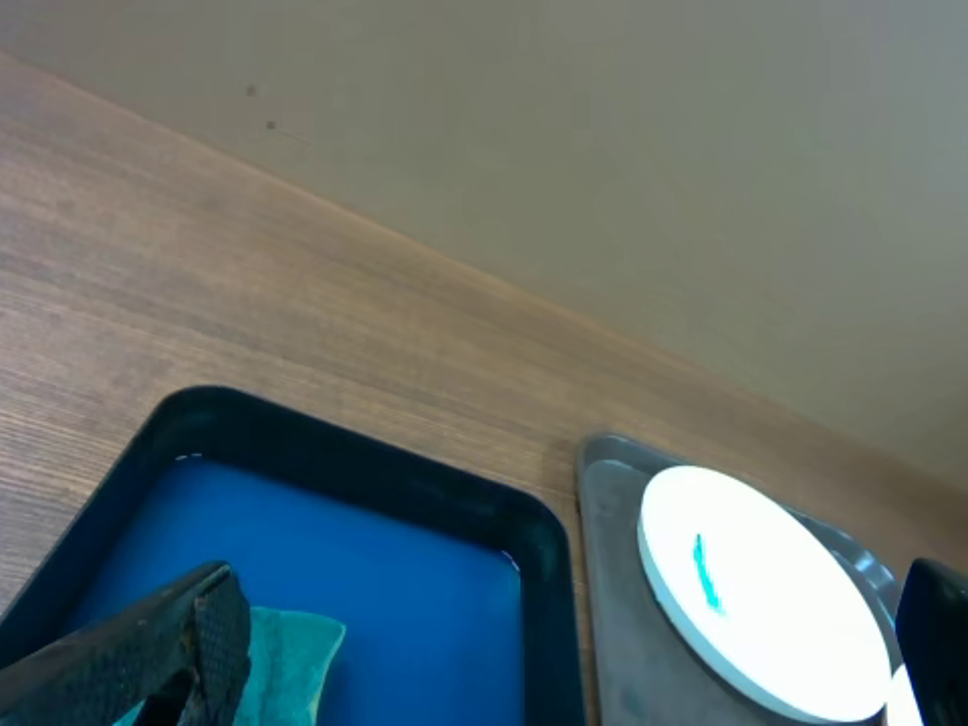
[INFO] distance, fingertips to the tray near (374, 537): 234 millimeters
